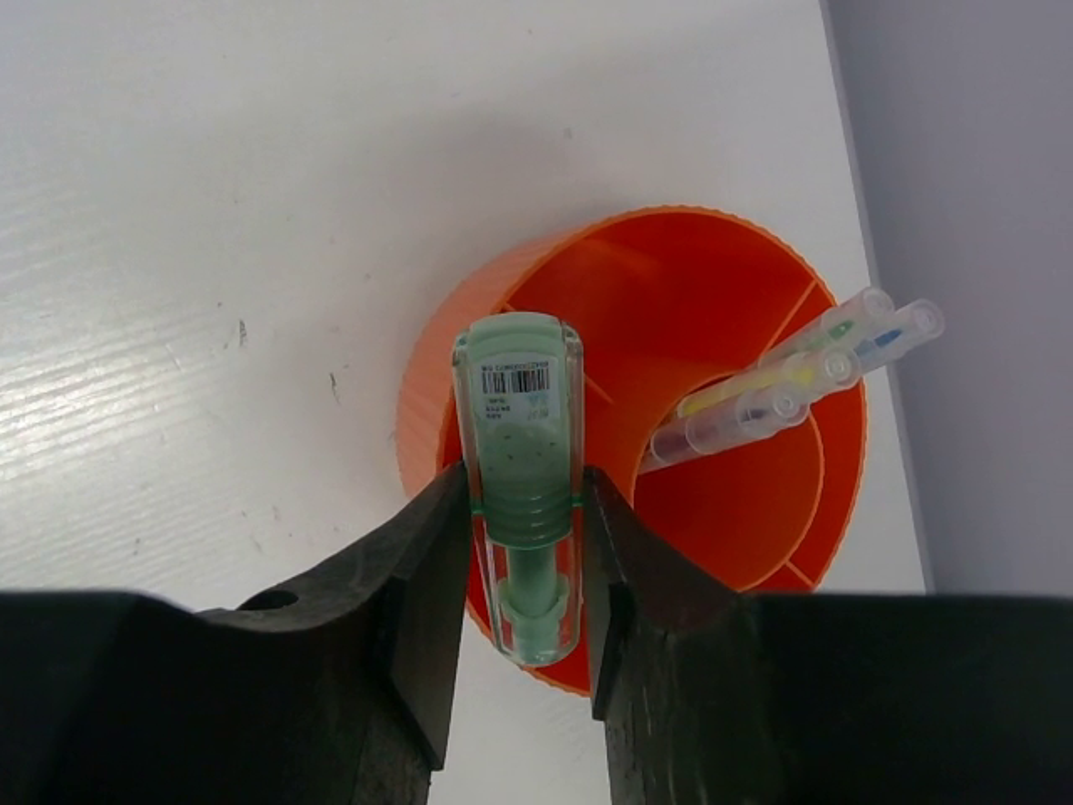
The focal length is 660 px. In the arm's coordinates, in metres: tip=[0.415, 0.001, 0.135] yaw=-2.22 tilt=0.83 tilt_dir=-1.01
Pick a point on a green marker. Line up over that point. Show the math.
Green marker: at (520, 436)
Where the gripper would land: (525, 482)
Offset right in the picture ≈ -0.005 m
Offset up in the picture ≈ 0.013 m
Picture right, in the arm's axes = (cos(yaw), sin(yaw)) = (cos(-2.22), sin(-2.22)) = (-0.605, -0.797)
Picture up, in the arm's axes = (-sin(yaw), cos(yaw)) = (0.797, -0.605)
Move = offset right × picture right + offset up × picture up = -0.005 × (-0.605, -0.797) + 0.013 × (0.797, -0.605) = (0.013, -0.004) m
Target = tip + move = (0.415, 0.001) + (0.013, -0.004) = (0.428, -0.003) m
Length of the move = √(0.013² + (-0.004)²) = 0.014 m
Lined up to begin with (within 0.02 m)? 0.014 < 0.02, so yes
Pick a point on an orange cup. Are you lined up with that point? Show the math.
Orange cup: at (671, 215)
Where the gripper would land: (525, 482)
Offset right in the picture ≈ 0.055 m
Offset up in the picture ≈ 0.067 m
Picture right, in the arm's axes = (cos(yaw), sin(yaw)) = (cos(-2.22), sin(-2.22)) = (-0.605, -0.797)
Picture up, in the arm's axes = (-sin(yaw), cos(yaw)) = (0.797, -0.605)
Move = offset right × picture right + offset up × picture up = 0.055 × (-0.605, -0.797) + 0.067 × (0.797, -0.605) = (0.020, -0.084) m
Target = tip + move = (0.415, 0.001) + (0.020, -0.084) = (0.435, -0.083) m
Length of the move = √(0.020² + (-0.084)²) = 0.086 m
Lined up (within 0.02 m)? 0.086 ≥ 0.02, so no
